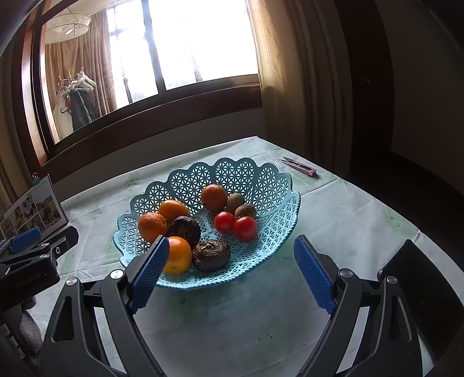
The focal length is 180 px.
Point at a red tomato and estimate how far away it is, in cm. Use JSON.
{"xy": [245, 228], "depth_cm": 19.3}
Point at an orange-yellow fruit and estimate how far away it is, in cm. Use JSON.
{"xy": [179, 259], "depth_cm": 15.6}
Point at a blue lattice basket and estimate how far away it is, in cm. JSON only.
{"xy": [264, 187], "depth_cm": 24.0}
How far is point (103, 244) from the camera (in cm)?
24.0
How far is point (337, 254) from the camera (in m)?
0.16
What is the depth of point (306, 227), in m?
0.20
